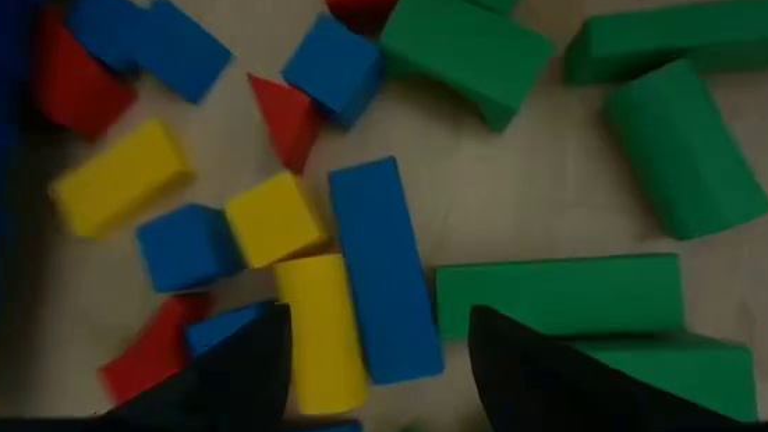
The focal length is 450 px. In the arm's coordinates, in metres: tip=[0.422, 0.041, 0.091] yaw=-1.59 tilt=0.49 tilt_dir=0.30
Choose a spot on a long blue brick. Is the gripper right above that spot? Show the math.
Long blue brick: at (381, 269)
Going straight down, the gripper lands at: (401, 313)
Error right in the picture ≈ -0.008 m
Error up in the picture ≈ 0.018 m
Picture right, in the arm's axes = (cos(yaw), sin(yaw)) = (cos(-1.59), sin(-1.59)) = (-0.019, -1.000)
Picture up, in the arm's axes = (-sin(yaw), cos(yaw)) = (1.000, -0.019)
Move = error right × picture right + error up × picture up = -0.008 × (-0.019, -1.000) + 0.018 × (1.000, -0.019) = (0.018, 0.008) m
Target = tip + move = (0.422, 0.041) + (0.018, 0.008) = (0.440, 0.049) m
Distance to move = √(0.018² + 0.008²) = 0.01970 m
Lined up (within 0.02 m)? 0.01970 < 0.02, so yes
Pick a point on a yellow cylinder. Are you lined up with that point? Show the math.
Yellow cylinder: at (319, 332)
Going straight down, the gripper lands at: (401, 313)
Error right in the picture ≈ -0.031 m
Error up in the picture ≈ -0.008 m
Picture right, in the arm's axes = (cos(yaw), sin(yaw)) = (cos(-1.59), sin(-1.59)) = (-0.019, -1.000)
Picture up, in the arm's axes = (-sin(yaw), cos(yaw)) = (1.000, -0.019)
Move = error right × picture right + error up × picture up = -0.031 × (-0.019, -1.000) + (-0.008) × (1.000, -0.019) = (-0.007, 0.031) m
Target = tip + move = (0.422, 0.041) + (-0.007, 0.031) = (0.415, 0.072) m
Distance to move = √((-0.007)² + 0.031²) = 0.032 m
Lined up (within 0.02 m)? 0.032 ≥ 0.02, so no
